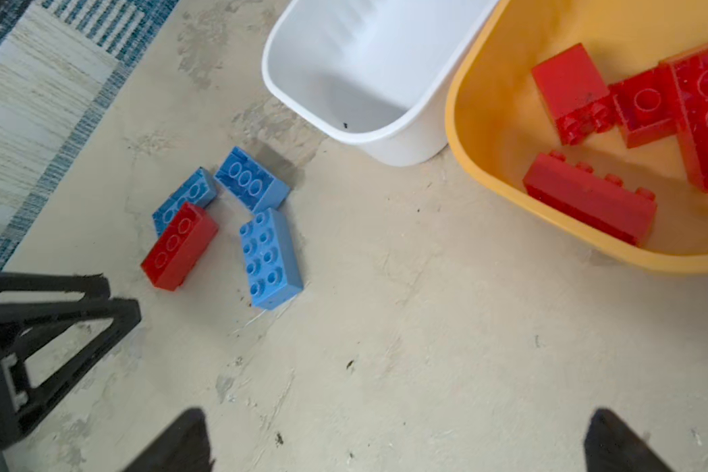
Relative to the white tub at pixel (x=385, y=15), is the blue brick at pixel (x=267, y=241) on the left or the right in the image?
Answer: Left
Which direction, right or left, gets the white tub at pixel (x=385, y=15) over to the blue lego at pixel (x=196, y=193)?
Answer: Left
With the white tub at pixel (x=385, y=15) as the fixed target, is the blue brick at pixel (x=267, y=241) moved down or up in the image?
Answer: Up
